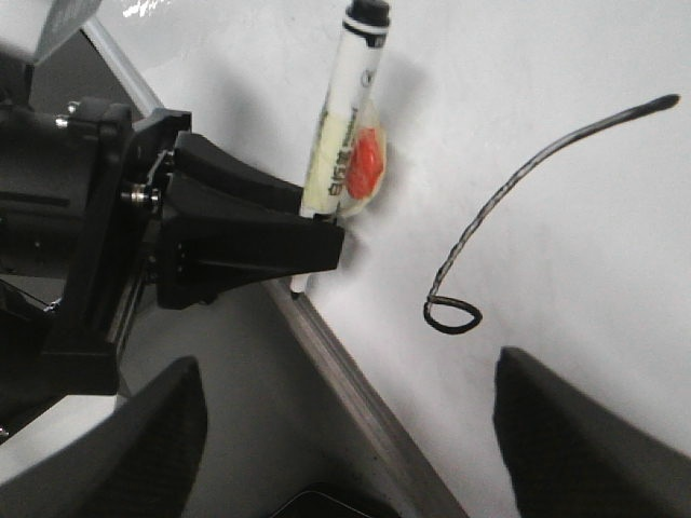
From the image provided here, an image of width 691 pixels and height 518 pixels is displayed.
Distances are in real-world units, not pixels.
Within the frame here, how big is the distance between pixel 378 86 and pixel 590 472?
7.34 inches

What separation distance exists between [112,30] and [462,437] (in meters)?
0.41

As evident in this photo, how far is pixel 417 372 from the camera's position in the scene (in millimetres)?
223

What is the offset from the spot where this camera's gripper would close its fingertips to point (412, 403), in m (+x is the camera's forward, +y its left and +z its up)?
(0.108, -0.026, -0.034)

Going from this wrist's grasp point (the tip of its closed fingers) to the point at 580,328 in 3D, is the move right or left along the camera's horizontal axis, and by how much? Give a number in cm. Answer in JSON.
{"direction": "right", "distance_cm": 7.6}

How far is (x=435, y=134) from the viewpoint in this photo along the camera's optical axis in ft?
0.69

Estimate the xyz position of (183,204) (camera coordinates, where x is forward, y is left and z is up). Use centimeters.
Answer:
(18.9, 6.0, 1.5)

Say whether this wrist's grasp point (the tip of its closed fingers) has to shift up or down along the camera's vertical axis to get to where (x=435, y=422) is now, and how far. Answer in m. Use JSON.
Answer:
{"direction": "down", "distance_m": 0.040}

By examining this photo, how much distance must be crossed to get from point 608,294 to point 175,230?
5.76 inches

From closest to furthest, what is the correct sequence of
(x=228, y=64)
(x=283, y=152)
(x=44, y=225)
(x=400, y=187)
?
(x=44, y=225), (x=400, y=187), (x=283, y=152), (x=228, y=64)

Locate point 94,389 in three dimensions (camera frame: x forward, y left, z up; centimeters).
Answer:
(16.6, 7.9, -4.4)

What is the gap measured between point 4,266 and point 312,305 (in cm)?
13.3

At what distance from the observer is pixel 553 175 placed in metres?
0.18

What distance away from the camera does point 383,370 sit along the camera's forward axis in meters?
0.24

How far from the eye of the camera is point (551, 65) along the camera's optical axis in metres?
0.18

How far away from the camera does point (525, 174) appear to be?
0.19 meters

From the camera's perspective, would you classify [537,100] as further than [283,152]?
No

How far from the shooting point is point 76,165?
18.0cm

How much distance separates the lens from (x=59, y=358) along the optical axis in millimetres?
156

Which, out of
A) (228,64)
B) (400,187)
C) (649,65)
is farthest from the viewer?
(228,64)

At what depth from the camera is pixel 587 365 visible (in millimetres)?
175

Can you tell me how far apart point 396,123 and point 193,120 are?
0.17 meters

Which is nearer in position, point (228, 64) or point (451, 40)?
point (451, 40)

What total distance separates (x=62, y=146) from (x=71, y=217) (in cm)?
2.5

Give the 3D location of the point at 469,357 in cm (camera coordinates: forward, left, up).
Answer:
(20.5, -4.6, -4.3)

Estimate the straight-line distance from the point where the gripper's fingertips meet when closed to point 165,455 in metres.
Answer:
0.04

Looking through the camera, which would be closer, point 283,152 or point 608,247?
point 608,247
